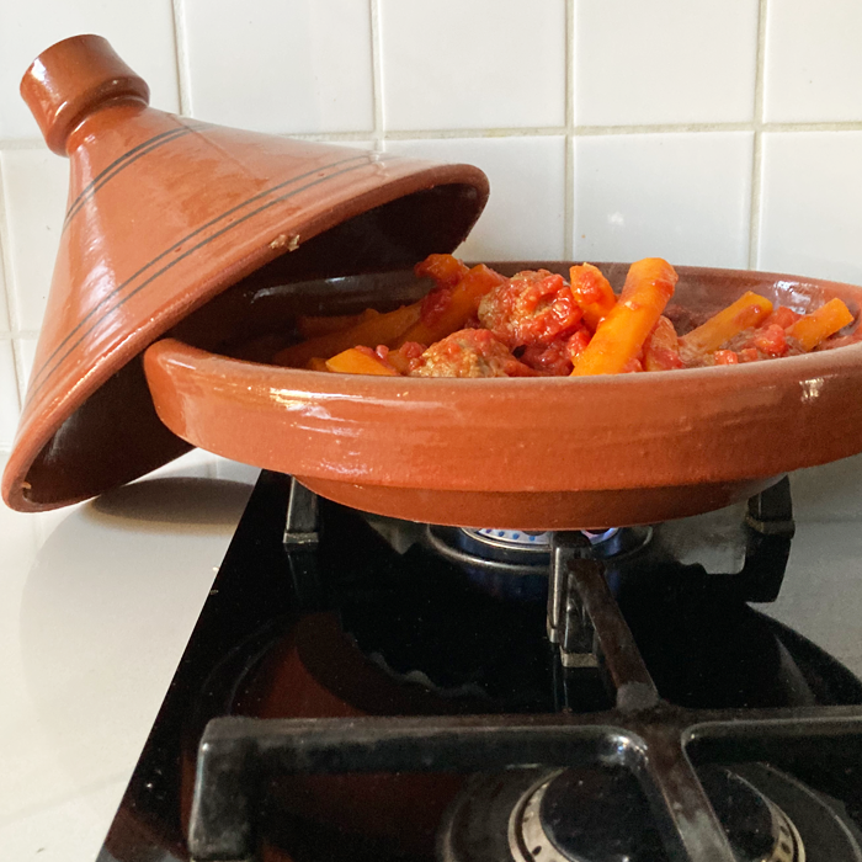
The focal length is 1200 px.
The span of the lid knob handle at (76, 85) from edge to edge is 0.042 m.
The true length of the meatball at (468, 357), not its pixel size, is 0.043 m.
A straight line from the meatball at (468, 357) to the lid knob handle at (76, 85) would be 0.201 m long.
